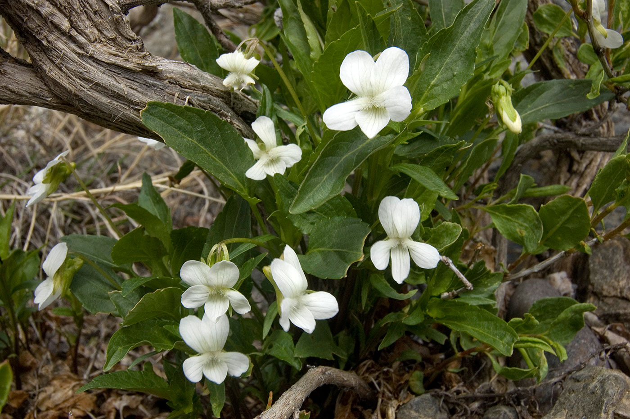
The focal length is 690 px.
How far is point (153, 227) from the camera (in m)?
0.212
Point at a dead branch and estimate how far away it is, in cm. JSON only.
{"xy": [554, 145], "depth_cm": 26.1}
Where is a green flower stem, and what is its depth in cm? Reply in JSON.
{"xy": [291, 92], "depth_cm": 20.4}
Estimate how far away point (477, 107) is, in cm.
21.4
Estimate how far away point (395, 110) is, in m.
0.165
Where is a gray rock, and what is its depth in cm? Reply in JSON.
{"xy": [529, 296], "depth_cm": 25.3}
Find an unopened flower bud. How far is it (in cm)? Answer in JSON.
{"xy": [506, 105], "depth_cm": 19.1}
